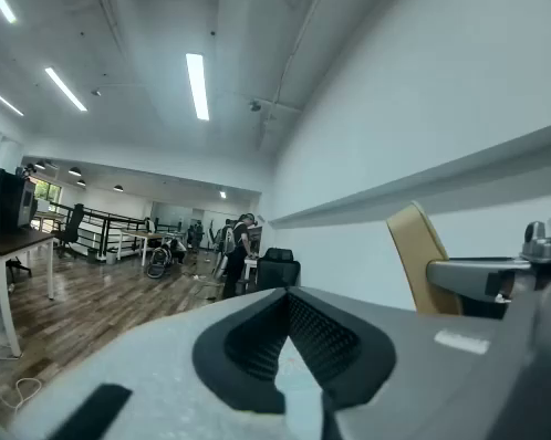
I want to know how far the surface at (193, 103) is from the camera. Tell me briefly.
Somewhere near 2.53 meters.

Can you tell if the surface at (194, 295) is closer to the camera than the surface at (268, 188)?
yes

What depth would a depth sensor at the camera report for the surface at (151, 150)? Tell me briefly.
Approximately 3.19 meters.

